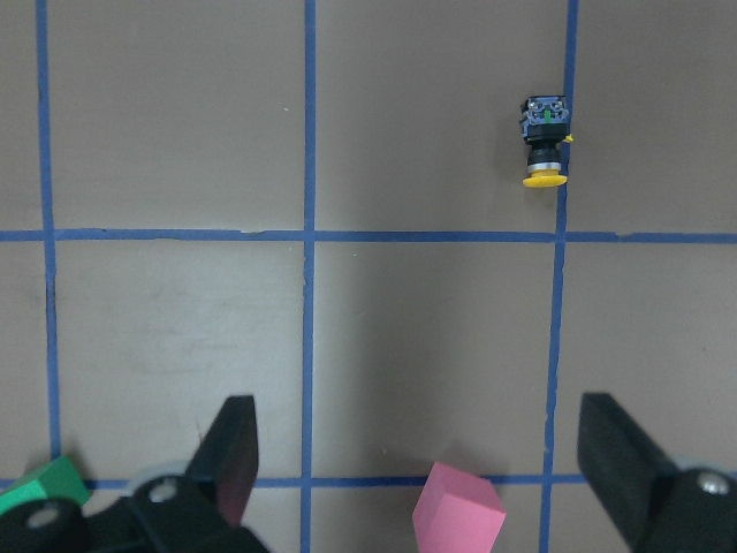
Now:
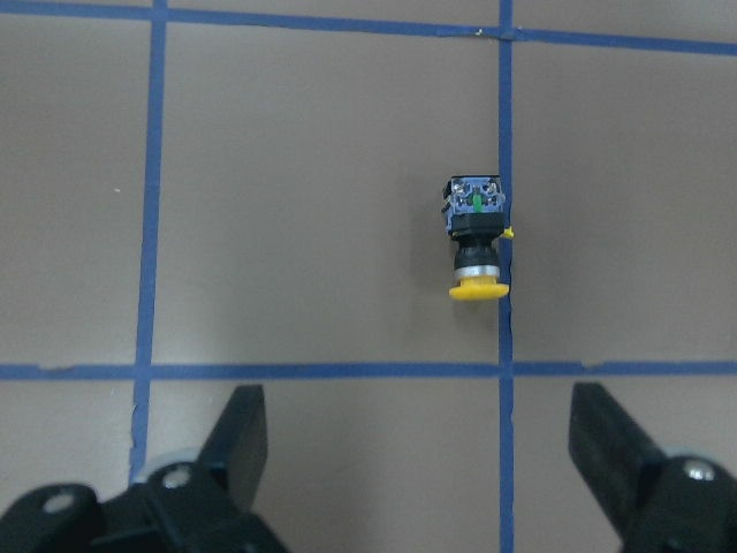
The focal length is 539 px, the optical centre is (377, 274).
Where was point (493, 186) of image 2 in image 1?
[559, 103]
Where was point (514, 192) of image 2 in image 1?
[574, 108]
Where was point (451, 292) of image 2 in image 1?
[524, 181]
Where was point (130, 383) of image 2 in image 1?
[301, 242]
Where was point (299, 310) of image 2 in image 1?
[415, 194]
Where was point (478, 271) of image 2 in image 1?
[545, 166]
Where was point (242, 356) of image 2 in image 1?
[376, 226]
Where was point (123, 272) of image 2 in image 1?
[294, 167]
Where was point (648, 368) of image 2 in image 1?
[665, 238]
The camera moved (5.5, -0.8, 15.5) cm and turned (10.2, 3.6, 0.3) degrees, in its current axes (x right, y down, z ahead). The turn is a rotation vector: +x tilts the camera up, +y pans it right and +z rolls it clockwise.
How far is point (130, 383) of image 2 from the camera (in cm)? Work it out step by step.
Match in image 1: (301, 242)
Lens distortion: small
With the camera's turn undone = (301, 242) rotated by (-10.2, -3.6, -0.3) degrees = (266, 339)
Parallax in x = 266 - 130 = 136 px
Pixels from centre = 266 - 377 = -111 px
Depth = (focal length * move right - pixels from centre * move ahead) / parallax = (539 * 5.5 - (-111) * 15.5) / 136 = (2964.5 - (-1720.5)) / 136 = 4685 / 136 = 34.4 cm
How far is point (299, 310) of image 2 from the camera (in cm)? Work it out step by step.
Match in image 1: (415, 194)
Lens distortion: small
With the camera's turn undone = (415, 194) rotated by (-10.2, -3.6, -0.3) degrees = (381, 291)
Parallax in x = 381 - 299 = 82 px
Pixels from centre = 381 - 377 = 4 px
Depth = (focal length * move right - pixels from centre * move ahead) / parallax = (539 * 5.5 - 4 * 15.5) / 82 = (2964.5 - 62) / 82 = 2902.5 / 82 = 35.4 cm
